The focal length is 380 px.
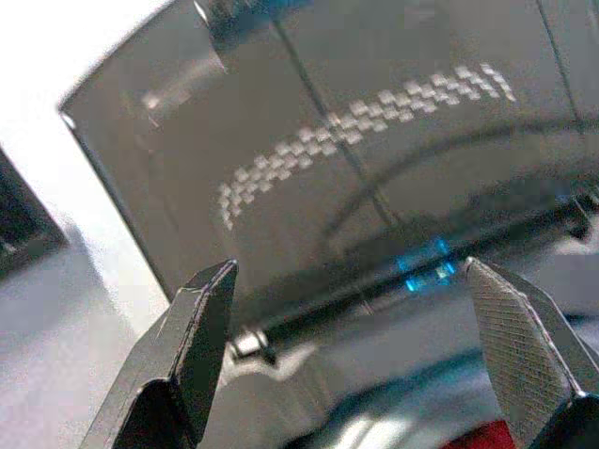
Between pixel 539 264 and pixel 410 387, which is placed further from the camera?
pixel 410 387

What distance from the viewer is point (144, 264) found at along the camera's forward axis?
1.082 feet

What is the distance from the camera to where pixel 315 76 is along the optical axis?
11.57 inches

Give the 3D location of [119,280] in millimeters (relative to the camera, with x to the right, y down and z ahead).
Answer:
(-231, 72, 481)

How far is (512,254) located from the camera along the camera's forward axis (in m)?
0.321

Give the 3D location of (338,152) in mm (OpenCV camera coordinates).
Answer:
(32, -61, 316)

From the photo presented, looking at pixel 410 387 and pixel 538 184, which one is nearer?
pixel 538 184

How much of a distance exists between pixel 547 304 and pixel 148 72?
299 millimetres

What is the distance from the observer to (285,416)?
1.085ft

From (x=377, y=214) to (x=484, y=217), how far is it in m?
0.095

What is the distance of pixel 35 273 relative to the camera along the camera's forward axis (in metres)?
0.374

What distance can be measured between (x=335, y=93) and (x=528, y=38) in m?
0.158

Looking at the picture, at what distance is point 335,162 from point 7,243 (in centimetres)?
32.4

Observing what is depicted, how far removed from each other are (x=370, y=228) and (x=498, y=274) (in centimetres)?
24.5

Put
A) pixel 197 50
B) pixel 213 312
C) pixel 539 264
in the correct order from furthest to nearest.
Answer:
pixel 539 264 > pixel 197 50 > pixel 213 312

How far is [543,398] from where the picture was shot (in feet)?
0.233

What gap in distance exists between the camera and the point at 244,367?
32.7cm

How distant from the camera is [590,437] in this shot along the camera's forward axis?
66 millimetres

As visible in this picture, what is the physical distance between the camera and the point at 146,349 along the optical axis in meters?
0.071

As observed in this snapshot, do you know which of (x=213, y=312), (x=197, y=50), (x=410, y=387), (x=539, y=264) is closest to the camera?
(x=213, y=312)

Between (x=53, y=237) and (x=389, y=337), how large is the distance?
14.66 inches

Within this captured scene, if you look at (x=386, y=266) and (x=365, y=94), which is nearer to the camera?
(x=365, y=94)

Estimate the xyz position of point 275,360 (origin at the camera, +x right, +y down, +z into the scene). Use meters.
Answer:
(-0.022, 0.121, 0.336)
